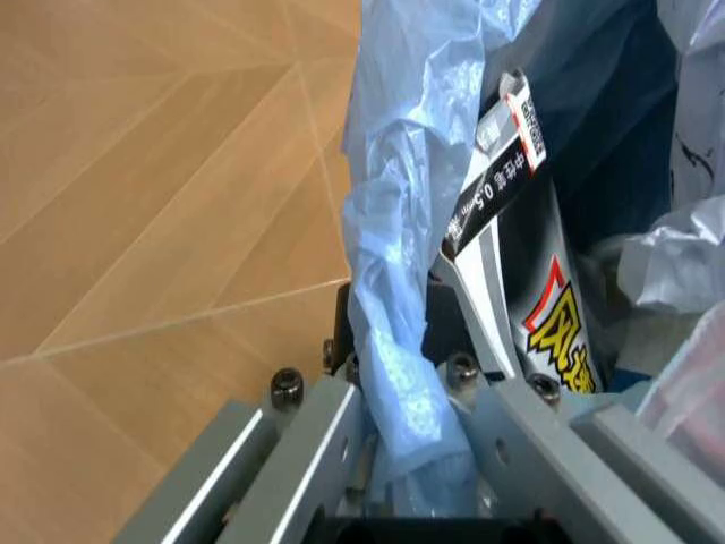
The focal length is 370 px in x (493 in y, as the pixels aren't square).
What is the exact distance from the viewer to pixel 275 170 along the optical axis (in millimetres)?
630

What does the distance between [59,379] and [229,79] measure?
1.544ft

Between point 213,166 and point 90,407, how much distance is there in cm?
32.0

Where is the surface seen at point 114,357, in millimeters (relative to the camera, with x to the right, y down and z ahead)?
(-316, 80, 472)

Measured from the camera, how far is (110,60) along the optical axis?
0.691m

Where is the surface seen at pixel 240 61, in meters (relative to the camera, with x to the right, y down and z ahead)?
(-0.240, -0.316, 0.734)

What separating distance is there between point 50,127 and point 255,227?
0.373m

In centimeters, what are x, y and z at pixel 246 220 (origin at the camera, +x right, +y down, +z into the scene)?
(-18.0, -6.3, 58.2)

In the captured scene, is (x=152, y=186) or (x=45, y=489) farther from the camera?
(x=152, y=186)

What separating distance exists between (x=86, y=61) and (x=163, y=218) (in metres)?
0.331

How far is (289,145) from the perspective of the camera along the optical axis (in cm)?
65.7

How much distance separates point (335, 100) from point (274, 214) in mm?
241

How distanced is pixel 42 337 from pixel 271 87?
472 mm

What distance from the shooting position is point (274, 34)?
783 mm

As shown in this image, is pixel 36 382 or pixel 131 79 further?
pixel 131 79

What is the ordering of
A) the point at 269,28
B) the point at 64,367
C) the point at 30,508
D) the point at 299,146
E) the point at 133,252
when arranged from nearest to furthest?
the point at 30,508, the point at 64,367, the point at 133,252, the point at 299,146, the point at 269,28

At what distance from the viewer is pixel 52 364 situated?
1.508 ft

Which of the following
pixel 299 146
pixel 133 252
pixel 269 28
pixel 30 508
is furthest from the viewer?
pixel 269 28

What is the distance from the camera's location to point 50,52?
0.680m

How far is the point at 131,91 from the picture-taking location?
0.666 m

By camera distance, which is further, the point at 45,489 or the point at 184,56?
the point at 184,56

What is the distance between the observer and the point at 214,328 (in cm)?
50.5

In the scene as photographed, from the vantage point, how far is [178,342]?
19.26 inches
